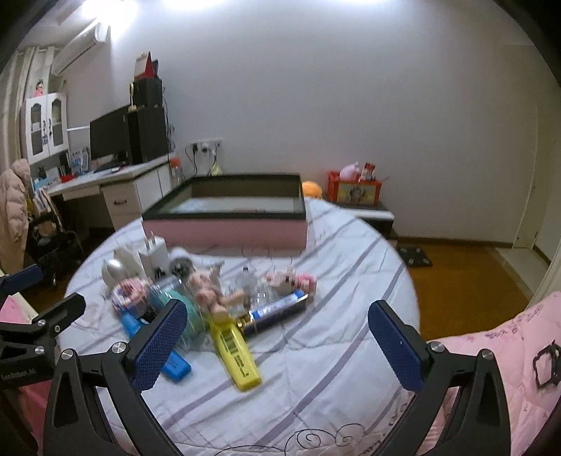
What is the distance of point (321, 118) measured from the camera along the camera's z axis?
123.5 cm

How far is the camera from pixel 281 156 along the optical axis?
138.9 centimetres

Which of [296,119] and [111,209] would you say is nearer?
[111,209]

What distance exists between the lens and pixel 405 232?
1606 mm

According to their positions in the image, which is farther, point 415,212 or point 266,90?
point 415,212

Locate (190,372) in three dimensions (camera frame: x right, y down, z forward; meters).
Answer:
(-0.076, 0.117, 0.155)

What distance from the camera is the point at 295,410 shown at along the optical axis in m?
0.128

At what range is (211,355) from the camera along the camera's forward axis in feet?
0.572

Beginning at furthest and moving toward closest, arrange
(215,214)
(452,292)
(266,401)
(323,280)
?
(452,292)
(215,214)
(323,280)
(266,401)

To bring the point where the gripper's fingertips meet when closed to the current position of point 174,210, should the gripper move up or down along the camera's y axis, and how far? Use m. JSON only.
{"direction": "up", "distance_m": 0.100}

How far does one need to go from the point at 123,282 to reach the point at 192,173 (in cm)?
141.5

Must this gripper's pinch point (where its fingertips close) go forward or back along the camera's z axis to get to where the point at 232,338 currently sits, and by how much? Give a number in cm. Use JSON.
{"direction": "forward", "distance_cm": 5.0}

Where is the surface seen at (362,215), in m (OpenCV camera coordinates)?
(0.492, -0.143, 1.165)

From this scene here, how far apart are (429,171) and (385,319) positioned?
1787mm

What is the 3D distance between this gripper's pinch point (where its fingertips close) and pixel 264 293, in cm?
11.1

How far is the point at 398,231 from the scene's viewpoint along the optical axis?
160.7 cm

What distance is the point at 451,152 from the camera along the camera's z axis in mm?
1205

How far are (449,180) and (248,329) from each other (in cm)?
195.0

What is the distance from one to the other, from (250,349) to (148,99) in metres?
1.483

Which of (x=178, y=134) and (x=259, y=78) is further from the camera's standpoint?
(x=178, y=134)

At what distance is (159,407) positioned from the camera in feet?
0.386

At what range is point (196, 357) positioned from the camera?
0.171 m

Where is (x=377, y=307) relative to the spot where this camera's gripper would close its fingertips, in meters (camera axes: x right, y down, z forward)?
(0.049, -0.004, -0.034)

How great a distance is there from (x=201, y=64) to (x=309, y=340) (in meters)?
1.649

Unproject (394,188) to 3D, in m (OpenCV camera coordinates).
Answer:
(0.893, -0.395, 1.427)

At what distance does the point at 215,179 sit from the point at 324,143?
106.1 centimetres

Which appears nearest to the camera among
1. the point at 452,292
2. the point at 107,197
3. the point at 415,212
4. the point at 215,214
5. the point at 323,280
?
the point at 323,280
